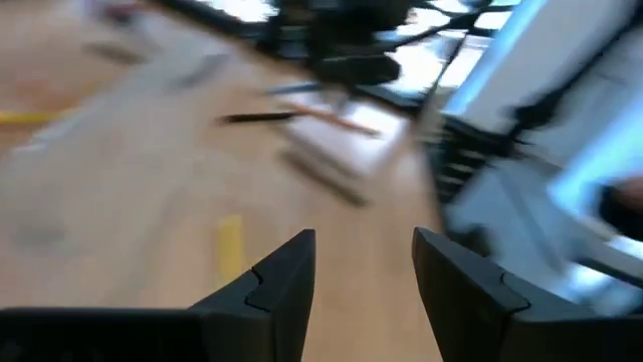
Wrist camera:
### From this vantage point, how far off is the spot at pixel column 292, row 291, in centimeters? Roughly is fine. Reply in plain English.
Looking through the camera, the spot at pixel column 292, row 291 is about 7 cm away.

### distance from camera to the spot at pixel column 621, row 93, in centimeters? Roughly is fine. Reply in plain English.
The range from the camera to the spot at pixel column 621, row 93 is 292 cm.

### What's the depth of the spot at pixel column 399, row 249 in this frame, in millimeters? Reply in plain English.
The spot at pixel column 399, row 249 has a depth from the camera of 418 mm.

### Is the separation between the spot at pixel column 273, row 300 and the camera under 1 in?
no

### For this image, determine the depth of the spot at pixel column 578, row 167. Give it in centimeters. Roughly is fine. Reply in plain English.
The spot at pixel column 578, row 167 appears at a camera distance of 308 cm.

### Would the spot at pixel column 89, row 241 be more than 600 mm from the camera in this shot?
no

